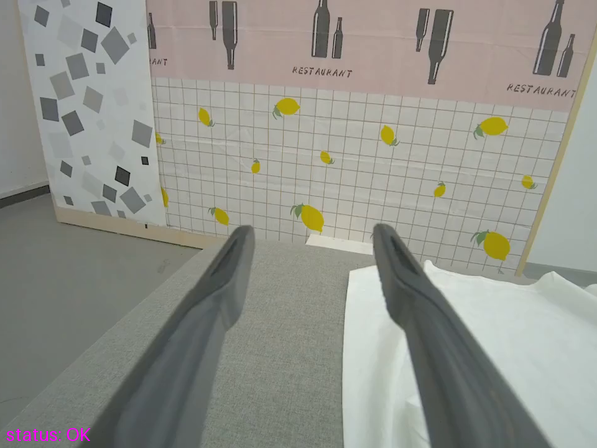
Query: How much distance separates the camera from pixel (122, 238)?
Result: Approximately 1.262 m
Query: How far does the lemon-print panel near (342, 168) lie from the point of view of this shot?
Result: Approximately 0.954 m
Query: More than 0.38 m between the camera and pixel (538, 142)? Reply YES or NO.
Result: YES
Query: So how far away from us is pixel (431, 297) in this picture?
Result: Approximately 0.088 m
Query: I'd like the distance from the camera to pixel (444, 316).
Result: Approximately 0.082 m
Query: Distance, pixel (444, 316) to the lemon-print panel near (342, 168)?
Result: Approximately 0.899 m
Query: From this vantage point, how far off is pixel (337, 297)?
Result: Approximately 0.400 m
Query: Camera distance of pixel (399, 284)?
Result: Approximately 0.096 m
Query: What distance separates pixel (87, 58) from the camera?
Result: Approximately 0.999 m
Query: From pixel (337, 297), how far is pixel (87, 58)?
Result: Approximately 1.167 m
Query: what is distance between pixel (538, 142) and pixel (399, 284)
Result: Approximately 0.970 m
